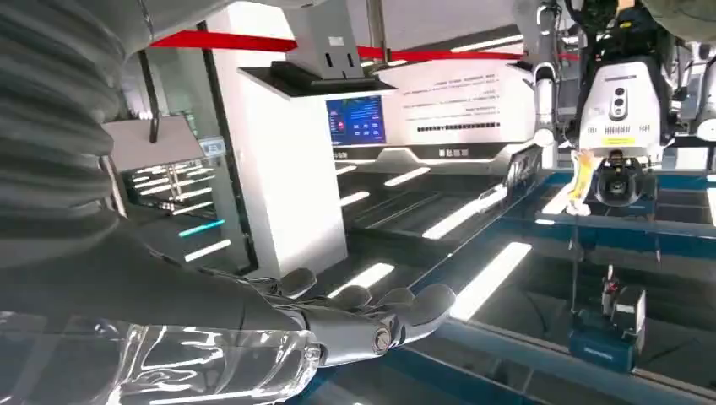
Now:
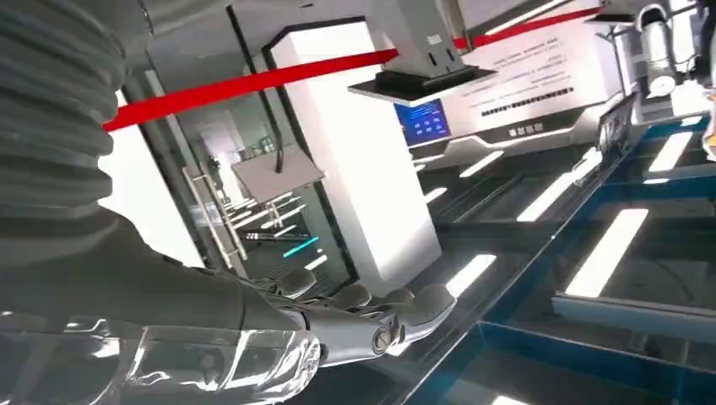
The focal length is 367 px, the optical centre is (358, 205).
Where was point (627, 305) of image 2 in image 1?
[494, 331]
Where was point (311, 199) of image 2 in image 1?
[223, 180]
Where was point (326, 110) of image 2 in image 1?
[252, 90]
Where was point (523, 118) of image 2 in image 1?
[453, 141]
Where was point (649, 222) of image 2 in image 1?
[530, 257]
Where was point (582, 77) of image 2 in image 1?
[508, 115]
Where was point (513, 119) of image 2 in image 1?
[444, 140]
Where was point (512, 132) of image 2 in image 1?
[441, 153]
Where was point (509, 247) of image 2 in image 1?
[409, 260]
